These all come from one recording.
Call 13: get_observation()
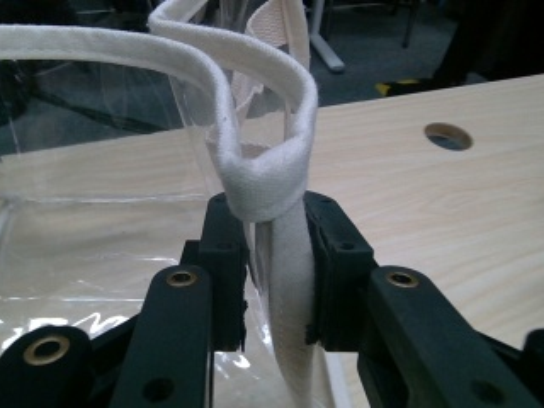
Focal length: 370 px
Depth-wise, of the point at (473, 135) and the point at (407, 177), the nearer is the point at (407, 177).
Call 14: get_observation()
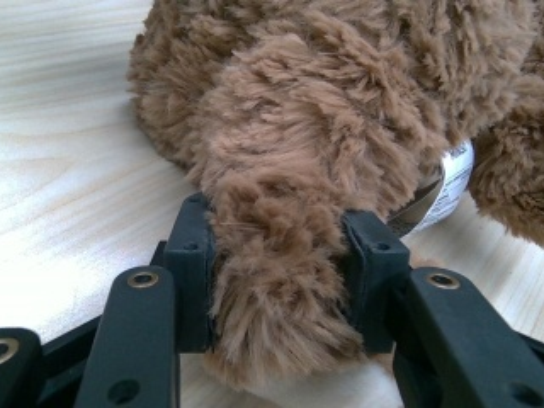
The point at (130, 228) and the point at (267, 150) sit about 7 centimeters from each other.
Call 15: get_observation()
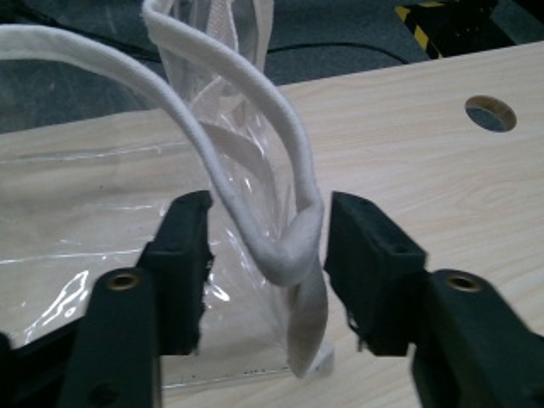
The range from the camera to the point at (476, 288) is 7 centimeters.
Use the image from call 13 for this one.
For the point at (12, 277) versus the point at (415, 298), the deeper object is the point at (12, 277).
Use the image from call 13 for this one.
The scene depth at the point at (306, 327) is 9 centimeters.
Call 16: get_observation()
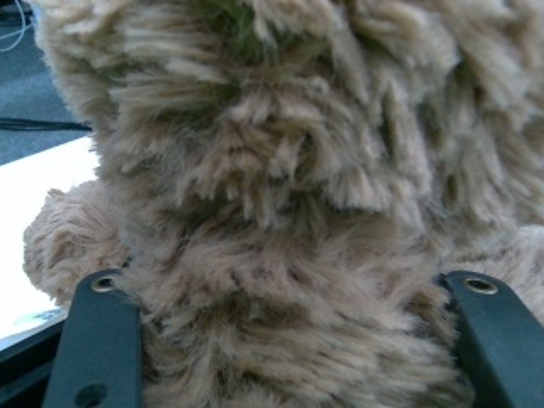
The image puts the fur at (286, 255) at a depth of 6 centimeters.
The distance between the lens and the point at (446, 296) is 7 centimeters.
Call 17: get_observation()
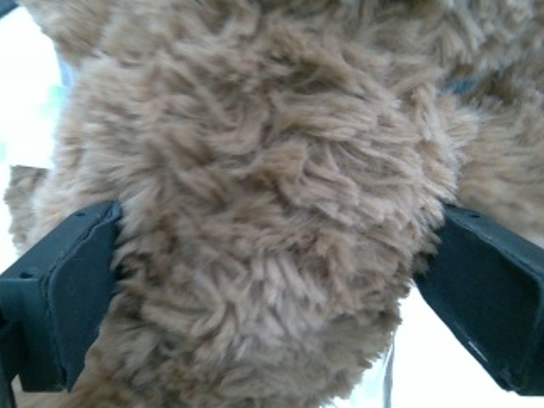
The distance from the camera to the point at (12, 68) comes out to 29 centimeters.
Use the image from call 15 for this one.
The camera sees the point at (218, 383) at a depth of 23 centimeters.
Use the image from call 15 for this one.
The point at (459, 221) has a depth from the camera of 32 centimeters.
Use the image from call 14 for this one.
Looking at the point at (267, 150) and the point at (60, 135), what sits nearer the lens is the point at (267, 150).
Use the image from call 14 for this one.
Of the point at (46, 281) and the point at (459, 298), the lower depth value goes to the point at (459, 298).
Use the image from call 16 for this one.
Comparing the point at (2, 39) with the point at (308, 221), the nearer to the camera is the point at (308, 221).
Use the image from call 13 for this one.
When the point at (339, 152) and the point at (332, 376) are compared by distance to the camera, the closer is the point at (332, 376).
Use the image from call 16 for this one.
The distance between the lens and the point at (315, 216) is 6 centimeters.
